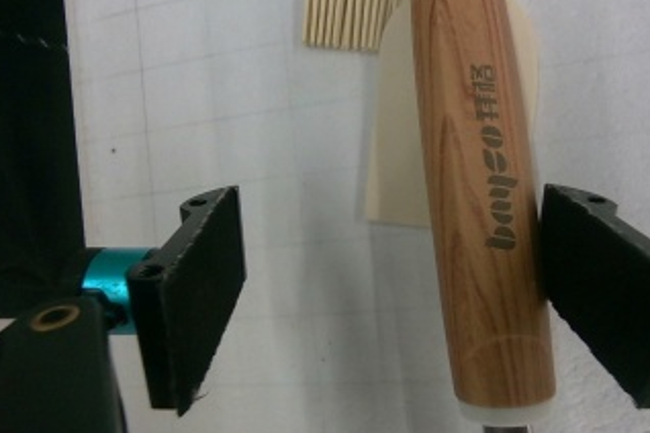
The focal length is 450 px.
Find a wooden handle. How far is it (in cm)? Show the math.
Location: (471, 103)
Edge pixels: (429, 184), (530, 174)
Apparent size = √((530 - 429)² + (184 - 174)²) = 101 px
Real size ≈ 2.1 cm
Distance from the camera = focal length × real size / apparent size = 450 × 2.1 / 101 = 9.4 cm
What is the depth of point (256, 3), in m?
0.131
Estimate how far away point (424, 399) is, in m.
0.119
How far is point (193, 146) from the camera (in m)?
0.135
